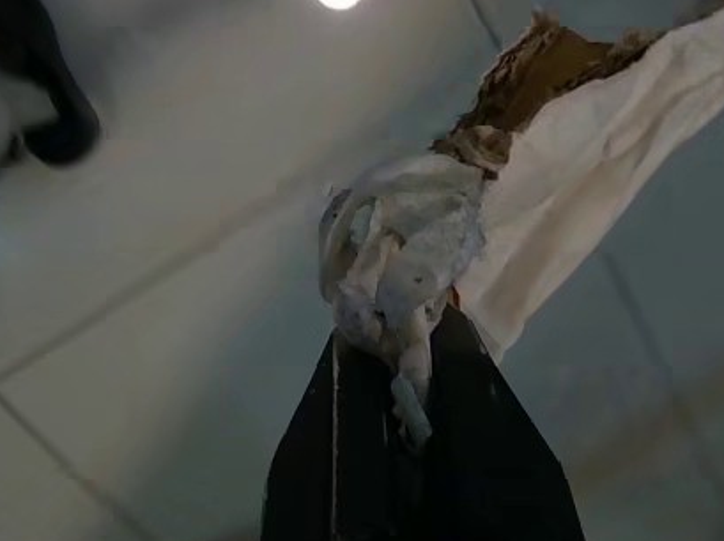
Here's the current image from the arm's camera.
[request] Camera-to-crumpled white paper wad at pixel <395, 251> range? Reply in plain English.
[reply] The crumpled white paper wad at pixel <395, 251> appears at a camera distance of 9 centimetres.
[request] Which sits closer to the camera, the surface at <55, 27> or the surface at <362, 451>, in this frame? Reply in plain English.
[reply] When the surface at <55, 27> and the surface at <362, 451> are compared by distance to the camera, the closer is the surface at <362, 451>.
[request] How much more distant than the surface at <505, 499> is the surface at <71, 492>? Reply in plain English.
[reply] In this image, the surface at <71, 492> is behind the surface at <505, 499> by roughly 71 centimetres.
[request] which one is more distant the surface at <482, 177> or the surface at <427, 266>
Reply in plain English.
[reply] In this photo, of the surface at <482, 177> and the surface at <427, 266>, the more distant one is the surface at <482, 177>.
